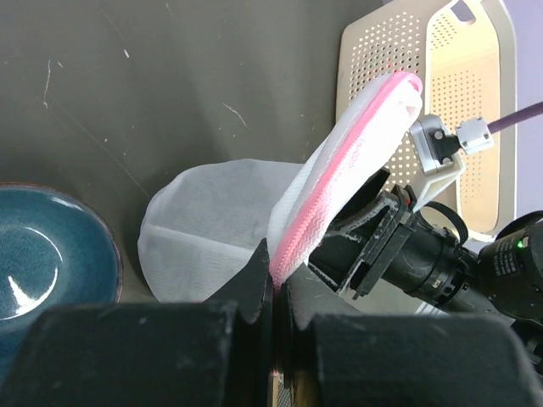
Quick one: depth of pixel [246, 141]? roughly 0.424 m
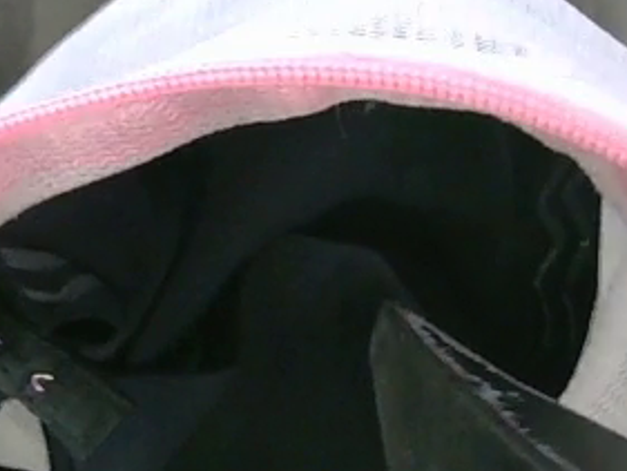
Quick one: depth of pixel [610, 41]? roughly 0.206 m
